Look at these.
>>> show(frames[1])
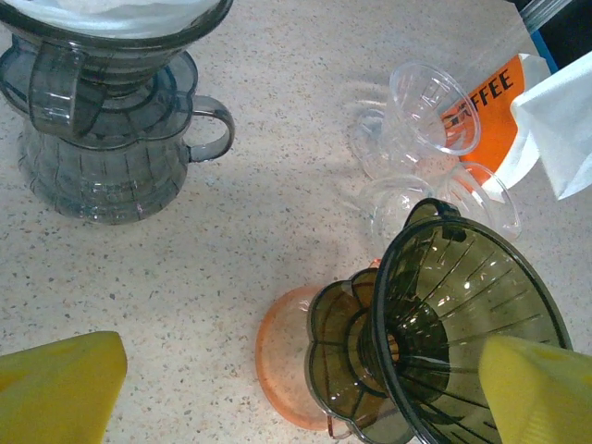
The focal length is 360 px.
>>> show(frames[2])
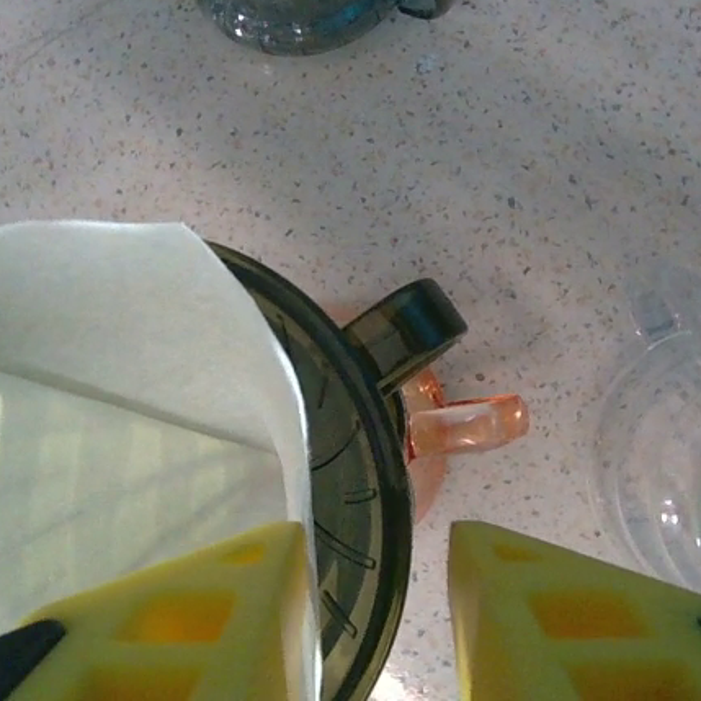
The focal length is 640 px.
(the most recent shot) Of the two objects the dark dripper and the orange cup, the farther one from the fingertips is the orange cup.
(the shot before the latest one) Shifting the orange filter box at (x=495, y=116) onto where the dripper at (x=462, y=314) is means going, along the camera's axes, 13cm left, 17cm down and 21cm back.
